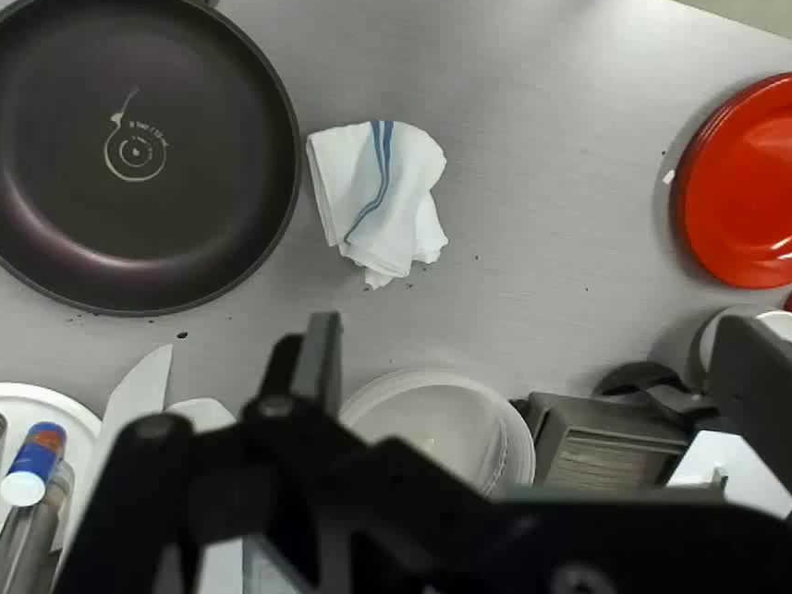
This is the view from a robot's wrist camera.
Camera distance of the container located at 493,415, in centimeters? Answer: Approximately 79.9 cm.
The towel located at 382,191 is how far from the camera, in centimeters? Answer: The camera is 69.9 cm from the towel located at 382,191.
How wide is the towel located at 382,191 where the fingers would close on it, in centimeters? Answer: Best guess: 11.8 cm.
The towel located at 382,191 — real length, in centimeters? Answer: Roughly 16.7 cm.
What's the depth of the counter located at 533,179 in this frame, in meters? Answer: Depth: 0.753 m.
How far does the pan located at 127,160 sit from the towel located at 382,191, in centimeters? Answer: 25.3 cm
